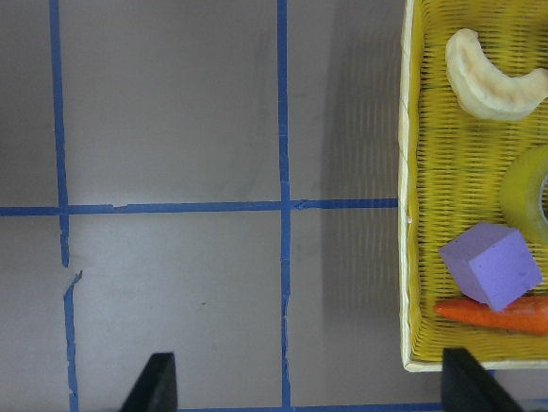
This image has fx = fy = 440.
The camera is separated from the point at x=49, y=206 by 48 cm.
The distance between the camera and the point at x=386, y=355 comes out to 50 cm.
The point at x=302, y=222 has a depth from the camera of 49 cm.
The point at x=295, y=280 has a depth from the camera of 50 cm.
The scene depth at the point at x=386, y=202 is 49 cm.
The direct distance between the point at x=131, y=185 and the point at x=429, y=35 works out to 36 cm.
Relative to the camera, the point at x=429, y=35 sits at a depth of 47 cm.
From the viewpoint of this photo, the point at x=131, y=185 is 48 cm away.
